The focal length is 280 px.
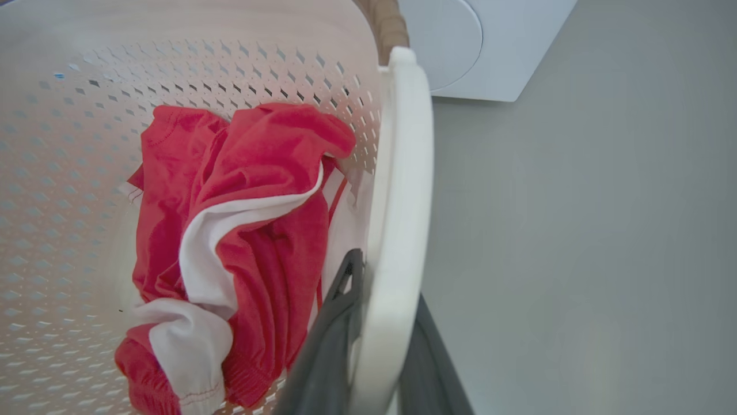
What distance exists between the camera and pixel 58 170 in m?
0.202

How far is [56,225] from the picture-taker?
0.672ft

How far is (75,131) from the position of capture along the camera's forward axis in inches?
7.94

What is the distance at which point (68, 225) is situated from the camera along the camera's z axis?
211mm

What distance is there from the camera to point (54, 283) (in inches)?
7.84

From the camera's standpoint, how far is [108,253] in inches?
9.11

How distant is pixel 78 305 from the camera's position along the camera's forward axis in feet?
0.681

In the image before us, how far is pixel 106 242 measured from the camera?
23.1 cm
